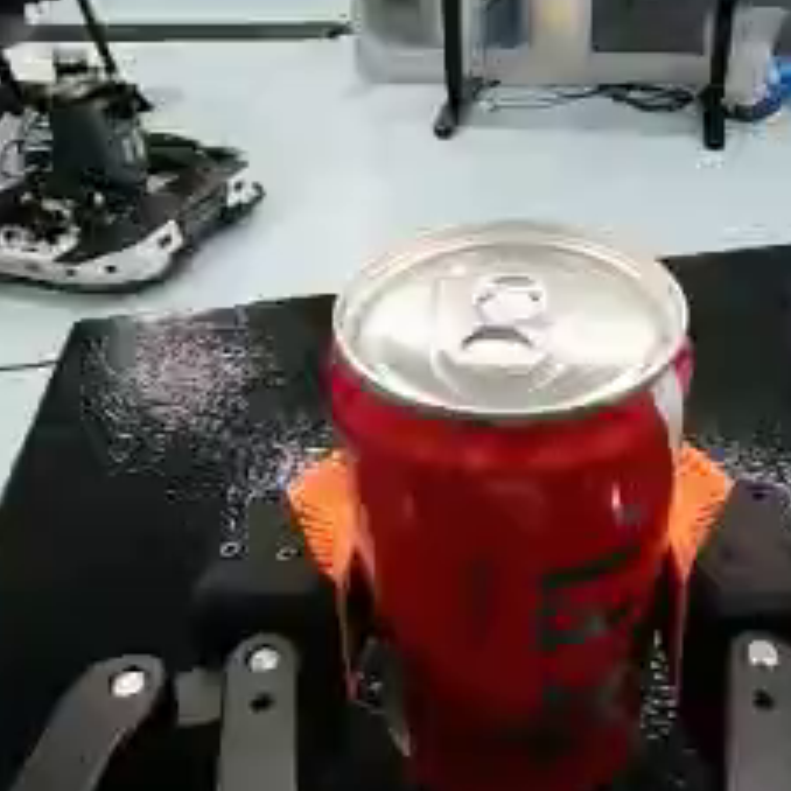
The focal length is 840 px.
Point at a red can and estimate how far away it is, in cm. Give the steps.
Pixel: (509, 376)
Edges: (362, 519), (666, 519)
Apparent span = 666 − 362 = 304 px
Actual span ≈ 4.8 cm
Distance from the camera = focal length × actual span ÷ apparent span = 840 × 4.8 ÷ 304 = 13.3 cm
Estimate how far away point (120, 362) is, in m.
0.339
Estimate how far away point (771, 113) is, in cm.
291.3
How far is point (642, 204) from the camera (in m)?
2.319
